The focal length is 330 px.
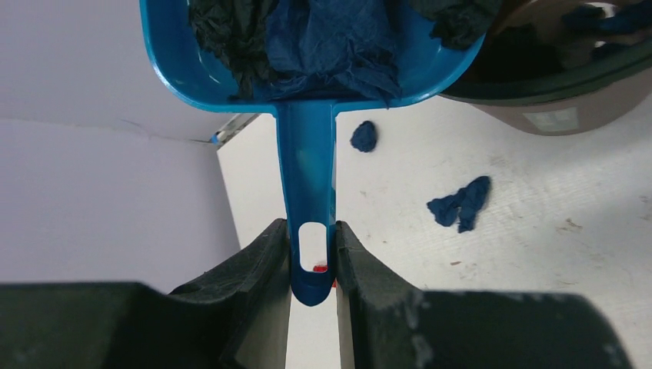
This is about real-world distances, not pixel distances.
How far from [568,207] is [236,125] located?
1.907 feet

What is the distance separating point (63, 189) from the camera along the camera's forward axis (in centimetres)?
50.7

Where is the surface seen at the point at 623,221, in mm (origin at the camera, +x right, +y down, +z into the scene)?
(281, 30, 308)

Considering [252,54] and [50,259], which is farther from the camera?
[50,259]

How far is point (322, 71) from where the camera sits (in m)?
0.114

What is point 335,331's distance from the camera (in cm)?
51.4

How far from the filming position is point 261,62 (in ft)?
0.385

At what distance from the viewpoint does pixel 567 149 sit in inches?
13.21

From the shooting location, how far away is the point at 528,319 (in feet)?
0.109

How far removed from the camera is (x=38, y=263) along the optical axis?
1.478ft

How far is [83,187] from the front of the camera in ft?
1.734

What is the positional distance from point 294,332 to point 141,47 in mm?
495

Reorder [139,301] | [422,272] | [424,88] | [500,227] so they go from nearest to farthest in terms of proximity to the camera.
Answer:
[139,301], [424,88], [500,227], [422,272]

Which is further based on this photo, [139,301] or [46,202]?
[46,202]

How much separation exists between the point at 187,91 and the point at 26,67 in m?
0.465

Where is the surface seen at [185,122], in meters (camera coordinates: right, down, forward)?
(-0.273, -0.131, 0.655)

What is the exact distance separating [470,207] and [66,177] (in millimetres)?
590

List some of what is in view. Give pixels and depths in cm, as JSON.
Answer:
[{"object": "small wad", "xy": [364, 136], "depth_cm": 47.5}, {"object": "blue dustpan", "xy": [307, 154], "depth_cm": 11.8}]
